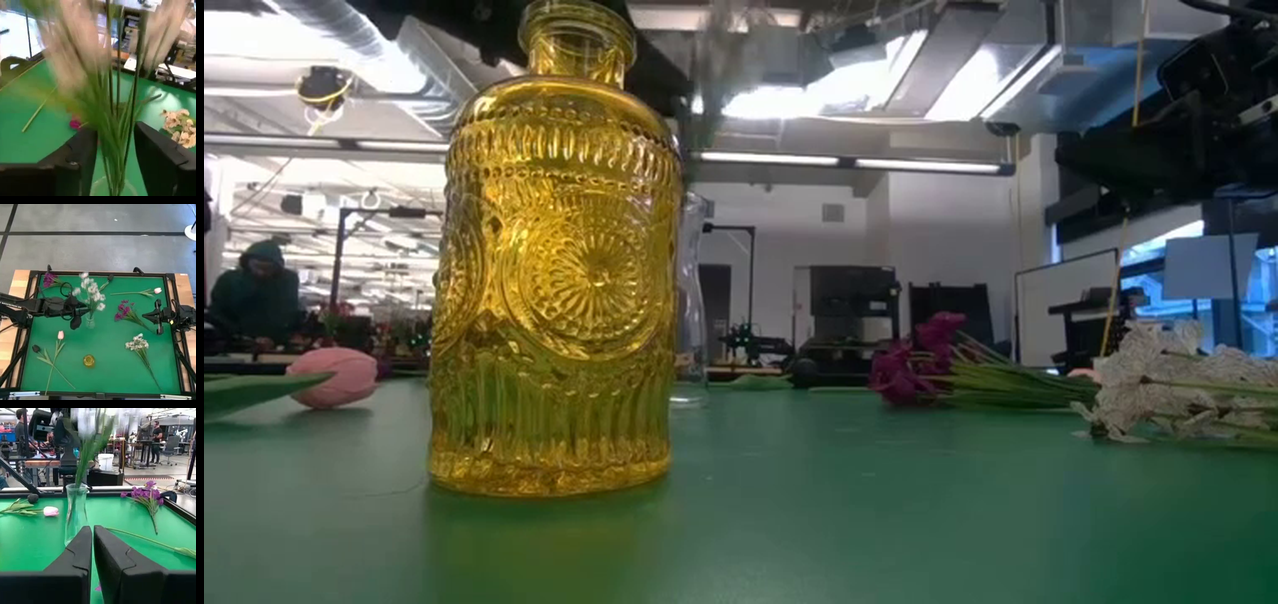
foreground pick, the point at (91, 587) vs the point at (45, 432) - the point at (91, 587)
the point at (178, 514) range from camera - 25 inches
nearer item, the point at (74, 467) vs the point at (172, 529) - the point at (172, 529)
distance between the point at (74, 467) and the point at (172, 529) - 16 inches
3D dist the point at (45, 432) to the point at (49, 525) - 10 inches
the point at (12, 529) distance to camera - 19 inches
